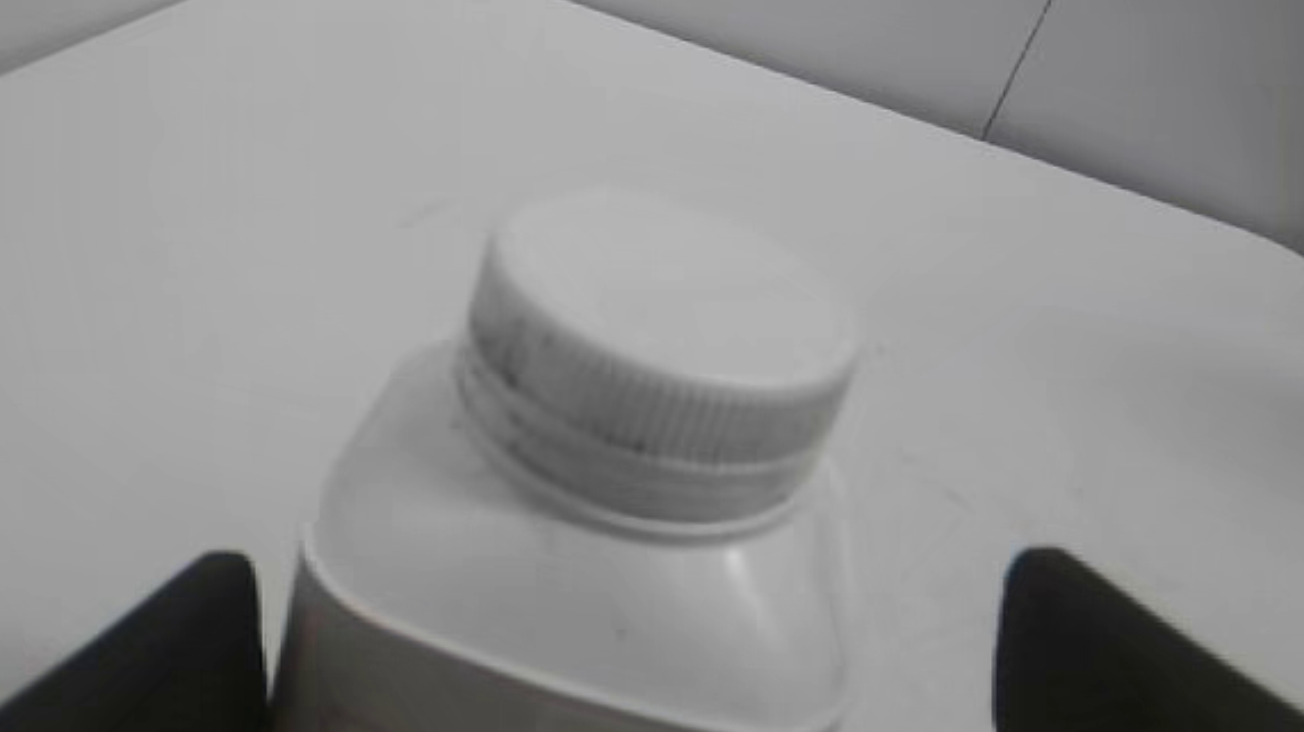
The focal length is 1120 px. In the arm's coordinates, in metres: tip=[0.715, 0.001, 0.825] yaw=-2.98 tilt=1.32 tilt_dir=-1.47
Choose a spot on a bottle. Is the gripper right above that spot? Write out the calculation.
Bottle: pixel (566, 594)
Spot straight below the gripper: (634, 635)
Offset right in the image ≈ -0.011 m
Offset up in the image ≈ -0.011 m (as if seen from straight overhead; perspective puts the point's pixel above the landing spot)
Image right, in the arm's axes = (cos(yaw), sin(yaw)) = (cos(-2.98), sin(-2.98)) = (-0.987, -0.161)
Image up, in the arm's axes = (-sin(yaw), cos(yaw)) = (0.161, -0.987)
Move = offset right * image right + offset up * image up = -0.011 * (-0.987, -0.161) + (-0.011) * (0.161, -0.987) = (0.009, 0.013) m
Goal = tip + move = (0.715, 0.001) + (0.009, 0.013) = (0.724, 0.014) m
Distance to move = sqrt(0.009^2 + 0.013^2) = 0.016 m
Lined up (within 0.02 m)? 0.016 < 0.02, so yes
